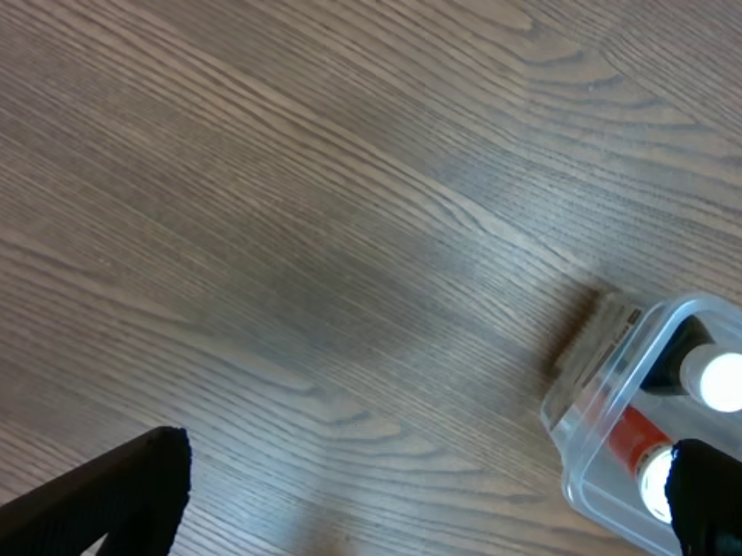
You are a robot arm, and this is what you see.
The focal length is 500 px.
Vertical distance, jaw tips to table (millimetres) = 247
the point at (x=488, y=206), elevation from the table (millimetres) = 0
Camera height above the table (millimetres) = 337
